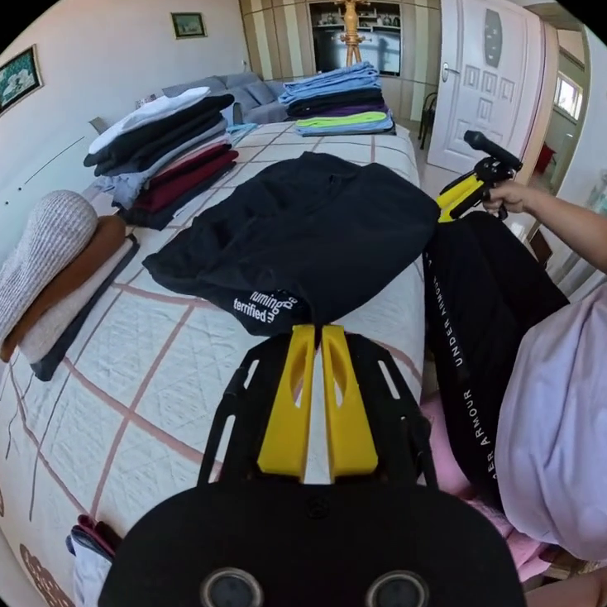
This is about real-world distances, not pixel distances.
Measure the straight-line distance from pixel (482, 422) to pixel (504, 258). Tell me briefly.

Approximately 399 millimetres.

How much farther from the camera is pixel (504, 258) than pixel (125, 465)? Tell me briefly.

Roughly 207 millimetres.

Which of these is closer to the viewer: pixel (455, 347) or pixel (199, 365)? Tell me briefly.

Pixel (199, 365), I think.

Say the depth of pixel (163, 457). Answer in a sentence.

Pixel (163, 457) sits about 237 millimetres away.

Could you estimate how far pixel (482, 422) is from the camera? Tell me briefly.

Looks like 278 millimetres.

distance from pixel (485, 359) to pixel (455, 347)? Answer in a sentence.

That's roughly 69 millimetres.

